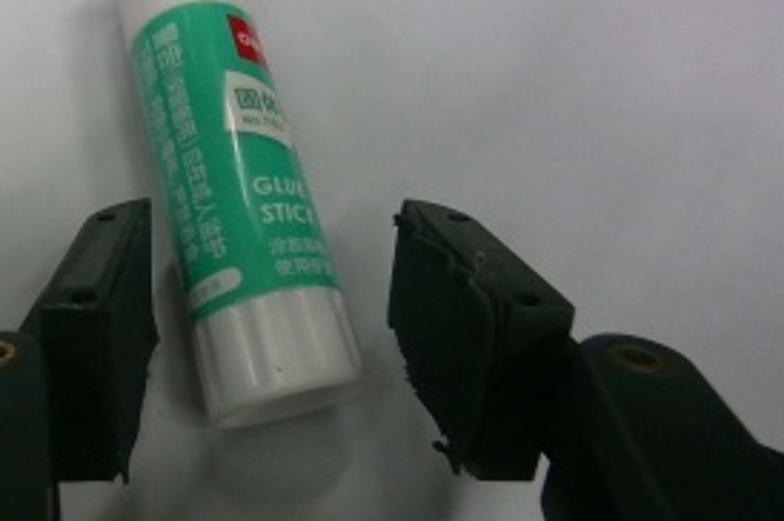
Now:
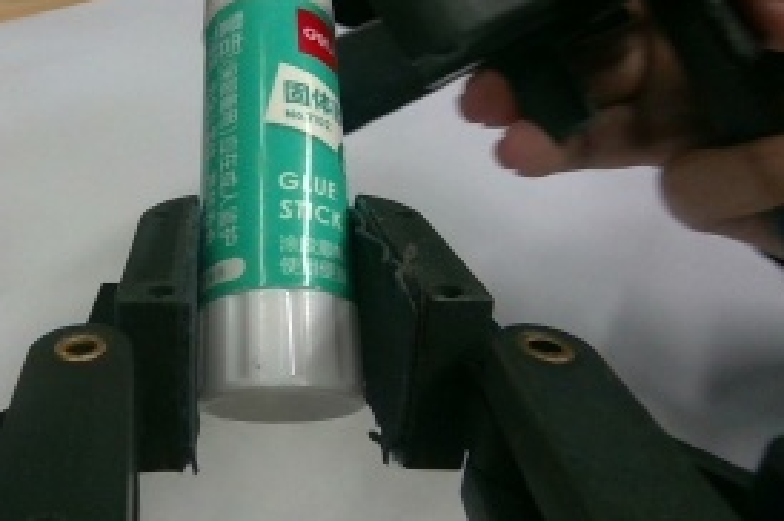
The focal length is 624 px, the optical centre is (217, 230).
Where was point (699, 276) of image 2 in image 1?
out of view
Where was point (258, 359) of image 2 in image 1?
moved
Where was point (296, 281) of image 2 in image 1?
moved
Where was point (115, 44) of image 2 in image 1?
out of view
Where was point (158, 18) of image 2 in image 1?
out of view
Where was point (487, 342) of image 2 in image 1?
on the gripper
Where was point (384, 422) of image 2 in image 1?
on the gripper
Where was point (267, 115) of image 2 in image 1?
moved
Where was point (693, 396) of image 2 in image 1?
out of view
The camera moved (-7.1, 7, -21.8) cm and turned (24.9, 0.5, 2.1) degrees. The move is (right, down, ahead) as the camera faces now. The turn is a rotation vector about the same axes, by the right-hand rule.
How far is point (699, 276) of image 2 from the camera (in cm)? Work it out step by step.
Match in image 1: out of view, so can't triangulate
Estimated depth: about 31.0 cm
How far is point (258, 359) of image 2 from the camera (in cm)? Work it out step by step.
Match in image 1: it moved, so can't triangulate
Estimated depth: about 7.5 cm
